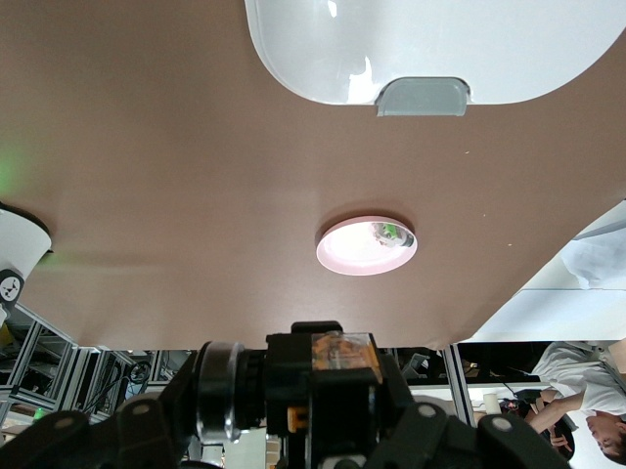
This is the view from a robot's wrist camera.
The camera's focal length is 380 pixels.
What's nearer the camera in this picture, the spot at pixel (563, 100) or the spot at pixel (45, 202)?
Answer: The spot at pixel (563, 100).
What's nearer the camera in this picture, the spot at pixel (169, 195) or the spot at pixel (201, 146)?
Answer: The spot at pixel (201, 146).
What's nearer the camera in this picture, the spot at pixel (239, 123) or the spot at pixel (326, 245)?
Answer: The spot at pixel (239, 123).
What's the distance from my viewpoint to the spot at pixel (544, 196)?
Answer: 60.6 cm.
